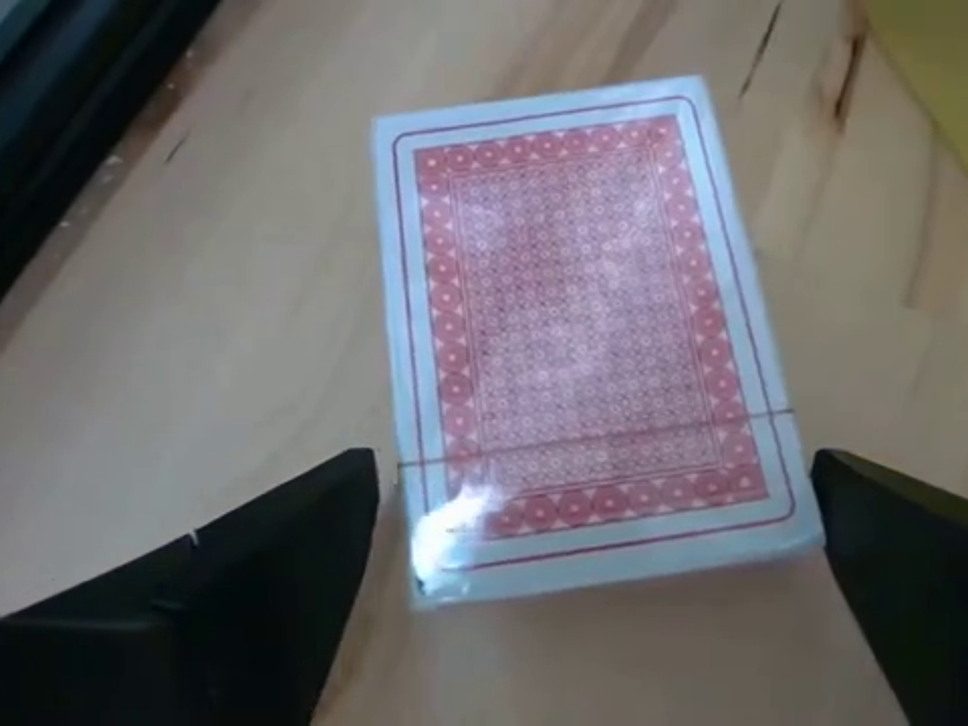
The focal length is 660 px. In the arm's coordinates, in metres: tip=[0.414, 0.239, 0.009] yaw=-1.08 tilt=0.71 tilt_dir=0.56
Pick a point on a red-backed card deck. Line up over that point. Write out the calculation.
Red-backed card deck: pixel (587, 331)
Spot straight below the gripper: (603, 483)
Error right in the image: about -0.001 m
Error up in the image: about 0.026 m
Image right, in the arm's axes = (cos(yaw), sin(yaw)) = (cos(-1.08), sin(-1.08)) = (0.471, -0.882)
Image up, in the arm's axes = (-sin(yaw), cos(yaw)) = (0.882, 0.471)
Move = error right * image right + error up * image up = -0.001 * (0.471, -0.882) + 0.026 * (0.882, 0.471) = (0.022, 0.013) m
Goal = tip + move = (0.414, 0.239) + (0.022, 0.013) = (0.436, 0.252) m
Length of the move = sqrt(0.022^2 + 0.013^2) = 0.026 m
Lined up to begin with (within 0.02 m)? 0.026 >= 0.02, so no
